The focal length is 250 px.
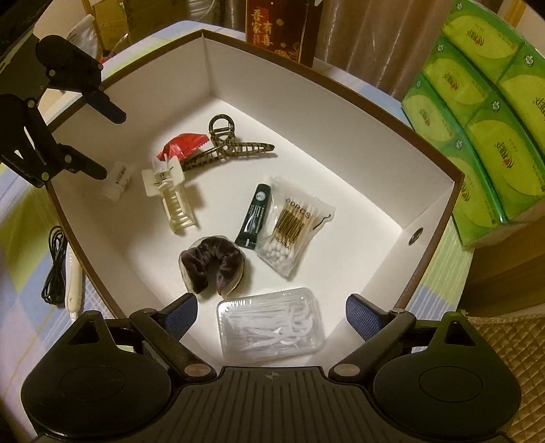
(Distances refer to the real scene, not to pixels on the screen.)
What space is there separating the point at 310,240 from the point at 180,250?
136 millimetres

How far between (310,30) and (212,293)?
0.385 metres

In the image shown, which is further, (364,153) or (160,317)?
(364,153)

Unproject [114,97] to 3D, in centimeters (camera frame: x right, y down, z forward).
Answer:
(-18.2, -16.0, 22.1)

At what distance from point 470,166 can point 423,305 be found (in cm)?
18.1

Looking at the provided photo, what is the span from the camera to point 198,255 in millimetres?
217

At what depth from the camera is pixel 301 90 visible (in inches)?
9.00

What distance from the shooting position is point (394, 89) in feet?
3.481

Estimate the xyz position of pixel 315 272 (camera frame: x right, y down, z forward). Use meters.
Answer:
(0.044, 0.037, 0.251)

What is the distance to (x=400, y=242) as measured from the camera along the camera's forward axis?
24.7 cm

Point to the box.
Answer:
(436, 237)

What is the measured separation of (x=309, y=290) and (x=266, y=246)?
0.060m

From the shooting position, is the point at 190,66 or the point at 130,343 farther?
the point at 190,66

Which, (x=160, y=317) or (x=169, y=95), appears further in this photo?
(x=169, y=95)

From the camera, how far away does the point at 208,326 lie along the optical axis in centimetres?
22.6

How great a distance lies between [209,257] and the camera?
219mm

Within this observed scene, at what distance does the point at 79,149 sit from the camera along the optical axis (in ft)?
0.734

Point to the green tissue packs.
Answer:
(483,112)

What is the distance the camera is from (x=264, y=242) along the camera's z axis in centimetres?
23.7
